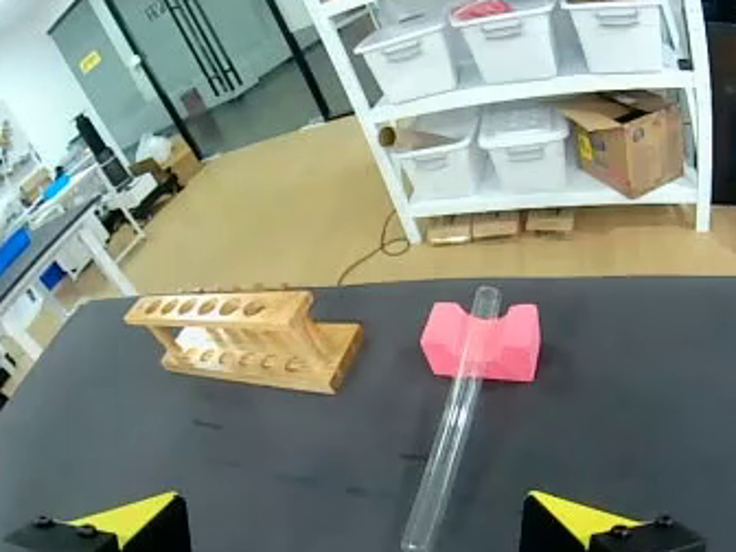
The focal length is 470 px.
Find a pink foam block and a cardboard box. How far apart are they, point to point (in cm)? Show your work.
Pink foam block: pixel (513, 342), depth ≈ 30.3 cm
Cardboard box: pixel (629, 145), depth ≈ 116.9 cm
Gap across the image ≈ 91.7 cm
Depth gap = 116.9 − 30.3 = 86.6 cm
Straight-line distance = √(gap across the image² + depth gap²) = √(91.7² + 86.6²) = 126.1 cm
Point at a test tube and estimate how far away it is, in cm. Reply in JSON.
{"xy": [434, 489], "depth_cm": 27.5}
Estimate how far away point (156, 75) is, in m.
3.541
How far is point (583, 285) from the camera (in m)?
0.366
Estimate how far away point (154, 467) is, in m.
0.403
